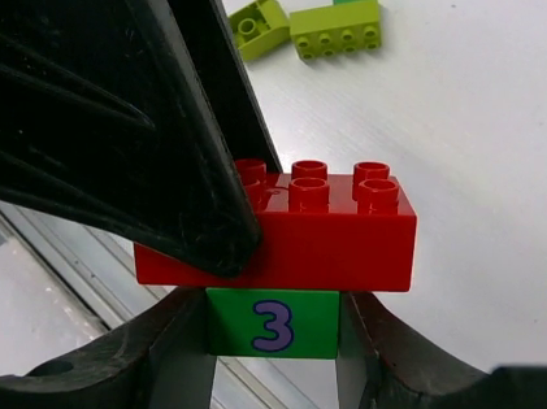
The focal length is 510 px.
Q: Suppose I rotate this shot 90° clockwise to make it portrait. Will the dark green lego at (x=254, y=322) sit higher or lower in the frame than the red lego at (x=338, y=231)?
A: higher
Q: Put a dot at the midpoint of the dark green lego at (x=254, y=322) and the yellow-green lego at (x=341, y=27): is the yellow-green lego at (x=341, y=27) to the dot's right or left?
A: right
